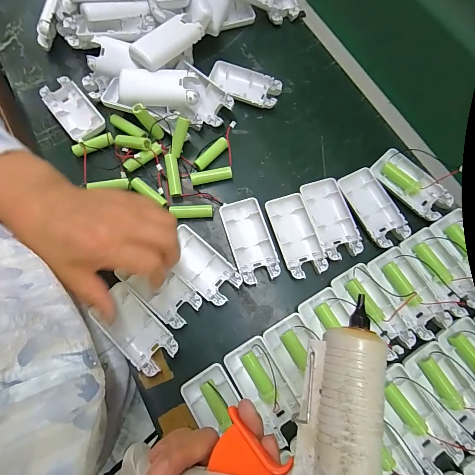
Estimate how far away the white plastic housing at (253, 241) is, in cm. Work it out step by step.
Edge pixels: (229, 203), (256, 284)
True size: about 9.6 cm
Size in pixels = sqrt((256 - 229)^2 + (284 - 203)^2) = 85 px
Focal length: about 300 px
Distance = focal length * true size / size in pixels = 300 * 9.6 / 85 = 33.9 cm
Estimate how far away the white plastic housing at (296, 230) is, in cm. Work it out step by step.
Edge pixels: (274, 199), (304, 278)
True size: about 9.6 cm
Size in pixels = sqrt((304 - 274)^2 + (278 - 199)^2) = 85 px
Distance = focal length * true size / size in pixels = 300 * 9.6 / 85 = 33.9 cm
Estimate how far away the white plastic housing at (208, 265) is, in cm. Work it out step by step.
Edge pixels: (177, 229), (241, 285)
True size: about 9.3 cm
Size in pixels = sqrt((241 - 177)^2 + (285 - 229)^2) = 85 px
Distance = focal length * true size / size in pixels = 300 * 9.3 / 85 = 32.8 cm
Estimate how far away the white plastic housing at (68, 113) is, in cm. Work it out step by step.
Edge pixels: (57, 78), (99, 133)
True size: about 8.9 cm
Size in pixels = sqrt((99 - 57)^2 + (133 - 78)^2) = 69 px
Distance = focal length * true size / size in pixels = 300 * 8.9 / 69 = 38.7 cm
